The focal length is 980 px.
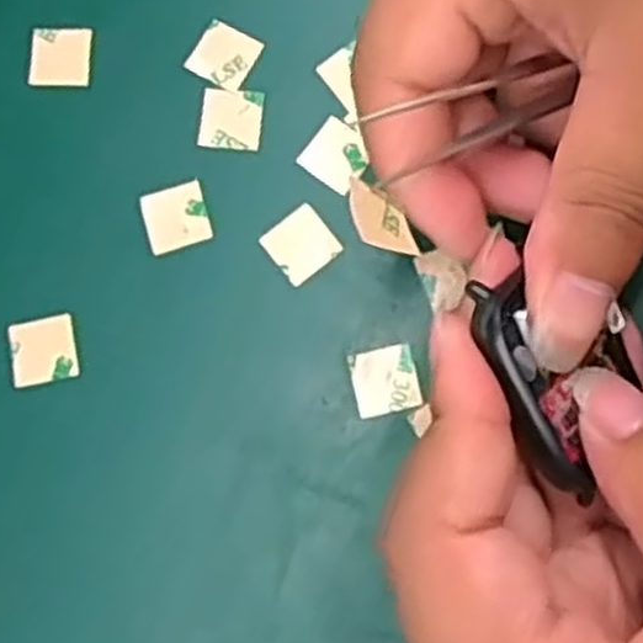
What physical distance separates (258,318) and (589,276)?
0.291ft

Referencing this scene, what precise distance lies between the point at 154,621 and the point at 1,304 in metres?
0.084

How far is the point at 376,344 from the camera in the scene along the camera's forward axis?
0.240 metres

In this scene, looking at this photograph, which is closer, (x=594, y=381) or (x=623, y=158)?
(x=623, y=158)

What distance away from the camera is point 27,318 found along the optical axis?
0.251 m

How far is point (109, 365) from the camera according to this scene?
0.248 meters

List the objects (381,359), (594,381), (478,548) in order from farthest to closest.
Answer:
(381,359)
(594,381)
(478,548)

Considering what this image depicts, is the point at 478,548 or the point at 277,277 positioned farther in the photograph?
the point at 277,277

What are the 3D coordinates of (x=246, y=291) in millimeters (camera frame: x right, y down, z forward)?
(-18, -8, 246)

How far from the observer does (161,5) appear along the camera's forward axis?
255 millimetres

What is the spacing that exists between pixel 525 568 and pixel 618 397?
45mm

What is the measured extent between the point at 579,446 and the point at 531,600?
3.9cm

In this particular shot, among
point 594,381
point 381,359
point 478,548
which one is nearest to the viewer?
point 478,548

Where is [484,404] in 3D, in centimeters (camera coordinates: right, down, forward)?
(3.0, 1.5, 18.0)

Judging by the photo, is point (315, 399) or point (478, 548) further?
point (315, 399)

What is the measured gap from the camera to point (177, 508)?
0.792 feet

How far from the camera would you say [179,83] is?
25.2cm

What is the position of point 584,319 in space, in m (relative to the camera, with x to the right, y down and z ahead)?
(0.051, 0.000, 0.189)

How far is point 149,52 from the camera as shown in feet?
0.834

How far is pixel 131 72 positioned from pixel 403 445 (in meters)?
0.117

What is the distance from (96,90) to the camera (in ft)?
0.837

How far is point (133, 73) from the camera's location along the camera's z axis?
0.254 m

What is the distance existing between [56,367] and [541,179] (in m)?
0.125
